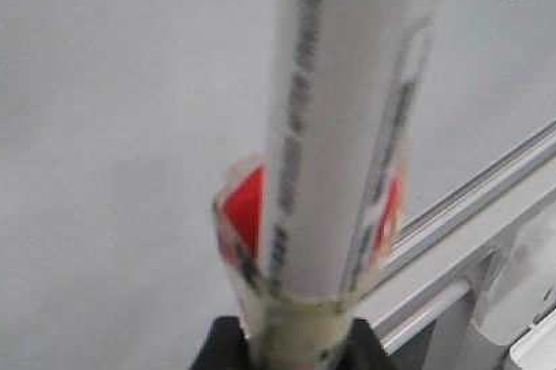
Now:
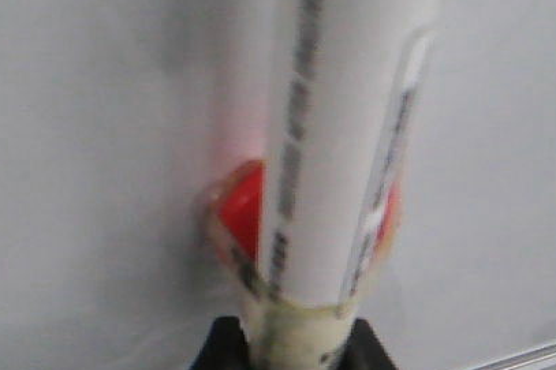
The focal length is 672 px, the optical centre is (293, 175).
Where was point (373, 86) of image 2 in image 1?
moved
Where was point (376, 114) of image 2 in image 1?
moved
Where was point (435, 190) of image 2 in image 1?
[73, 139]
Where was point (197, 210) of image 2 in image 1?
moved
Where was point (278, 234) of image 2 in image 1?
moved
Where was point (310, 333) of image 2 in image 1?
moved
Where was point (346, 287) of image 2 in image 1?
moved
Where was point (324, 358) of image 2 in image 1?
moved
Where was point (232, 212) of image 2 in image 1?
moved
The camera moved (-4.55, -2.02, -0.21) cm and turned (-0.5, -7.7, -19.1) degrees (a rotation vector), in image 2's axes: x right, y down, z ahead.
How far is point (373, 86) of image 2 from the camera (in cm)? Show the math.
Match in image 1: it moved, so can't triangulate
Depth by eye ~ 5.9 cm
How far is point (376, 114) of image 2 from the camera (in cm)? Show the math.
Match in image 1: it moved, so can't triangulate
Depth by eye ~ 6.2 cm
